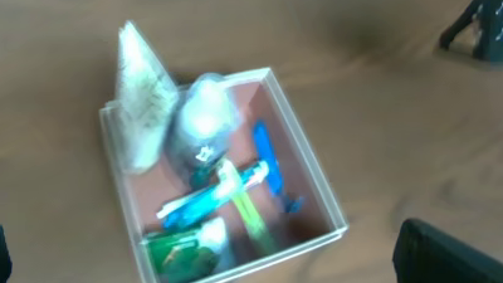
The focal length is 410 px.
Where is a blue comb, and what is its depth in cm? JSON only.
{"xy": [262, 141], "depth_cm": 50.3}
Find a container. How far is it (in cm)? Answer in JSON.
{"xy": [316, 224], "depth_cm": 43.3}
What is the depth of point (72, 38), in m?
0.57
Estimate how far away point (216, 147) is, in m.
0.40
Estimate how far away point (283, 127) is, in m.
0.46
